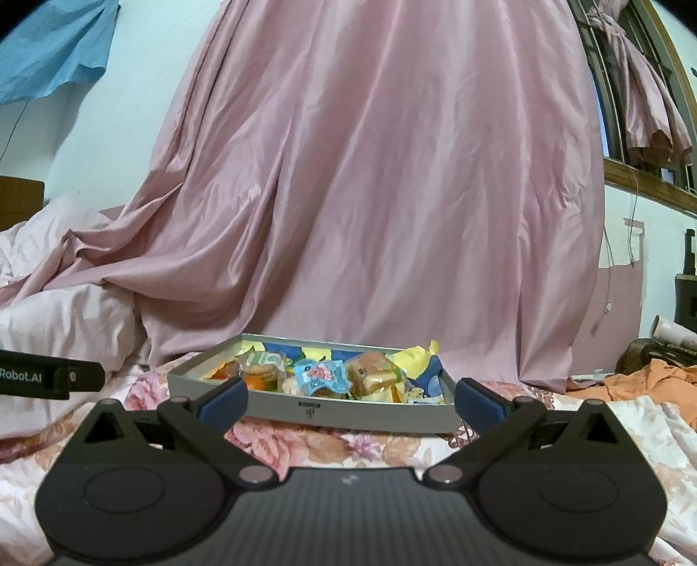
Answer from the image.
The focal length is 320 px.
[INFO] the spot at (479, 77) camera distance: 0.537 m
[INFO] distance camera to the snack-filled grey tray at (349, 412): 0.320 m
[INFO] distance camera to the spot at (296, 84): 0.607 m
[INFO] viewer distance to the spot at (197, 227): 0.574 m
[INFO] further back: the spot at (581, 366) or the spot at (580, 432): the spot at (581, 366)
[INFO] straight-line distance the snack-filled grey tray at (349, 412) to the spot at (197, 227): 0.474 m
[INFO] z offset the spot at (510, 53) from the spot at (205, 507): 0.526 m
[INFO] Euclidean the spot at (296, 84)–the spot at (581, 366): 1.009 m
